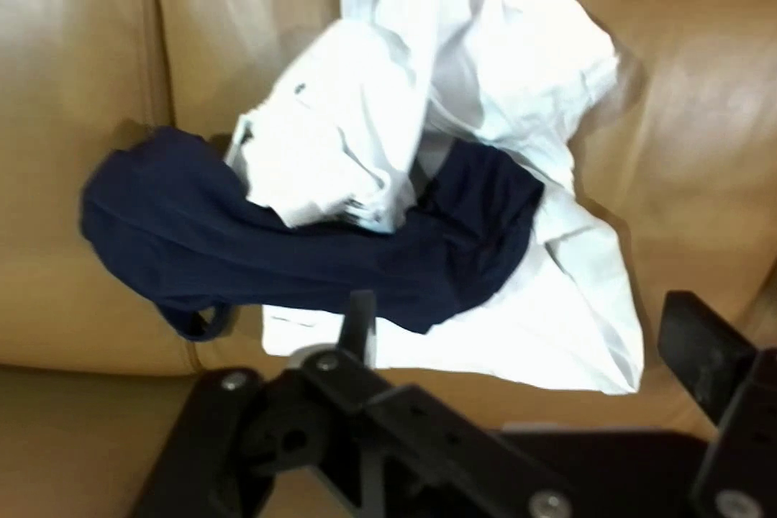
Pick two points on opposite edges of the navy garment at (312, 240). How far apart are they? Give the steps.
Physical span: about 28.7 cm
Opposite edges: (81, 229), (525, 251)
Span in the image = sqrt((525 - 81)^2 + (251 - 229)^2) = 445 px
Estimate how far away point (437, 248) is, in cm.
32.2
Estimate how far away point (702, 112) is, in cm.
42.2
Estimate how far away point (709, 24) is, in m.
0.398
